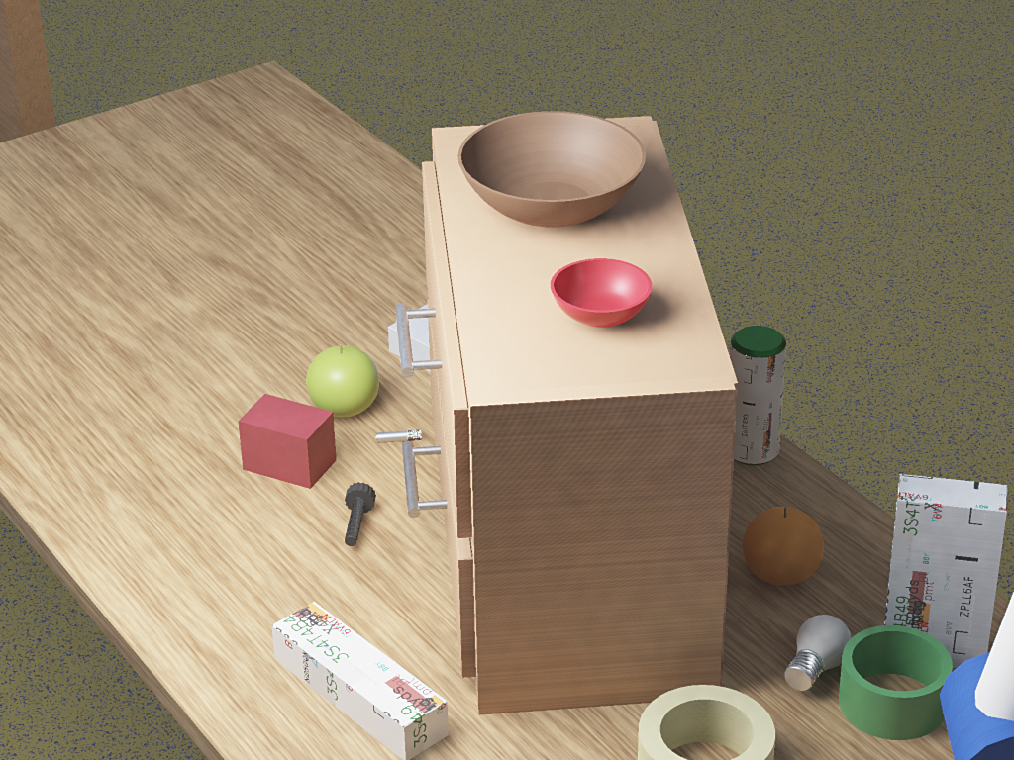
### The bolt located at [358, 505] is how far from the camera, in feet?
7.1 feet.

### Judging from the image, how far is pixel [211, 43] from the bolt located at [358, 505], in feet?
10.3 feet.

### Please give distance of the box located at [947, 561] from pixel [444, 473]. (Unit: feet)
1.5 feet.

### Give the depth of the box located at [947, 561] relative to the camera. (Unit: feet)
6.3 feet.

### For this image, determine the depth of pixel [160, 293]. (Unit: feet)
8.3 feet.

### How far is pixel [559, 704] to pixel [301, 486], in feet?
1.3 feet.

